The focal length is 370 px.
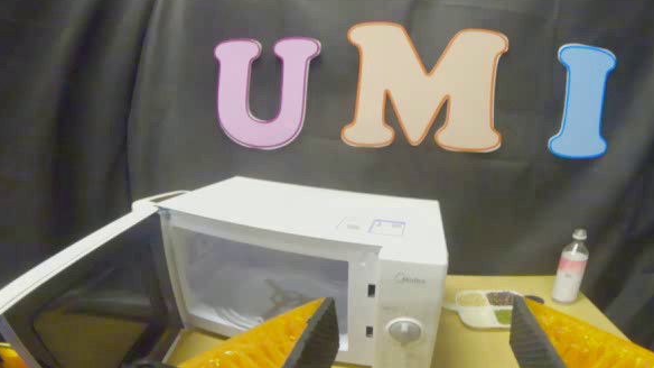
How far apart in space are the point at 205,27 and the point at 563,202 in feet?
3.40

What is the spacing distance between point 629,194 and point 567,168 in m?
0.21

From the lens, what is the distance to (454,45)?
2.215 feet

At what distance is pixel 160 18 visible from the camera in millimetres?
825

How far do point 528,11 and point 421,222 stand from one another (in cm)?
59.1

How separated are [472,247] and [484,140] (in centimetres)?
28.7

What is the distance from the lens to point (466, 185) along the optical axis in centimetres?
74.2

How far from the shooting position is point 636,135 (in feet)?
1.96

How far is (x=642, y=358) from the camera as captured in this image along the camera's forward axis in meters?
0.07

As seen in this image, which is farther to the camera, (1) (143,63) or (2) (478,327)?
(1) (143,63)

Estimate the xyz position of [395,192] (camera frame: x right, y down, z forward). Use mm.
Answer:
(153, 22, 786)

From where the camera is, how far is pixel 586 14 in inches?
22.34

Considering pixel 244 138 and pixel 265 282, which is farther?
pixel 244 138

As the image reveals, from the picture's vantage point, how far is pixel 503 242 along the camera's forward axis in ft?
2.47

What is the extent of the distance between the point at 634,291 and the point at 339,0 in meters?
1.19

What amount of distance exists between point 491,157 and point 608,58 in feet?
1.33

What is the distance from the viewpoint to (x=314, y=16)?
747 millimetres

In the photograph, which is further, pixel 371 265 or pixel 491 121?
pixel 491 121

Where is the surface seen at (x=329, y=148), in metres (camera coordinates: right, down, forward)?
(0.005, -0.089, 0.803)

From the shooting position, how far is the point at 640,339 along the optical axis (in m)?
0.69

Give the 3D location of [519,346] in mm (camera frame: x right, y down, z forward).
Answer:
(74, 80, 120)

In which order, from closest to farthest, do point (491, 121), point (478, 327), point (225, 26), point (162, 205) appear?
point (162, 205) → point (478, 327) → point (491, 121) → point (225, 26)

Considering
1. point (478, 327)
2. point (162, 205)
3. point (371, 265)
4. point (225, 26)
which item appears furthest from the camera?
point (225, 26)
